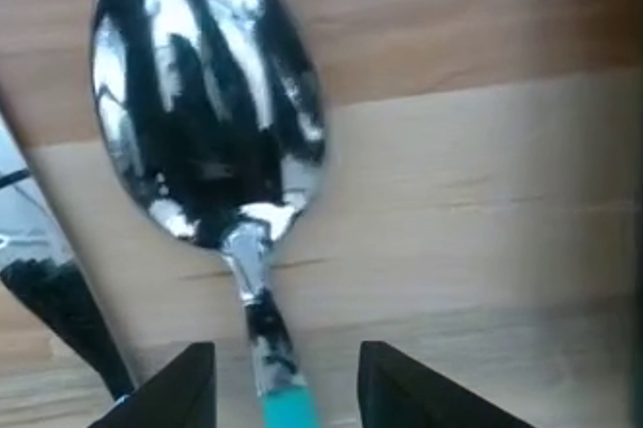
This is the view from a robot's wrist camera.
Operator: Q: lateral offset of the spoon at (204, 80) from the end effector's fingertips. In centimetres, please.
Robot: Left by 1.6 cm.
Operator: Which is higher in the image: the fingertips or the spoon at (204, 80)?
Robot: The spoon at (204, 80).
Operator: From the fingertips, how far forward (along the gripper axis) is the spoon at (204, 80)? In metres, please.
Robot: Approx. 0.017 m.
